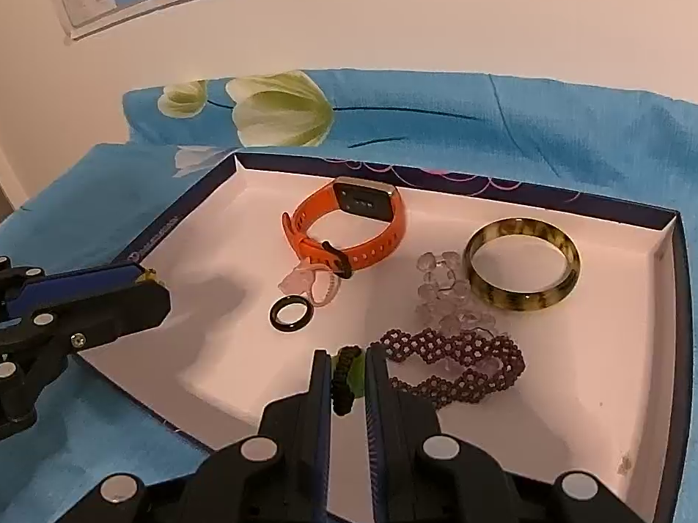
Prompt: Find the true width of the orange watch. (in millimeters)
Response: 67 mm

Prompt: Estimate depth: the orange watch. (in millimeters)
Response: 263 mm

